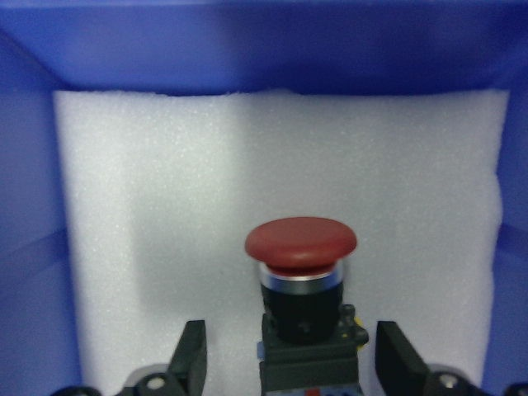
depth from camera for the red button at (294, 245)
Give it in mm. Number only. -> 121
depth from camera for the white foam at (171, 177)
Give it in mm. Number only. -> 149
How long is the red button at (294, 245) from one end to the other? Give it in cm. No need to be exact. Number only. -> 4
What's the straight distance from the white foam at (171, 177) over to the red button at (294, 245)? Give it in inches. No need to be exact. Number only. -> 2
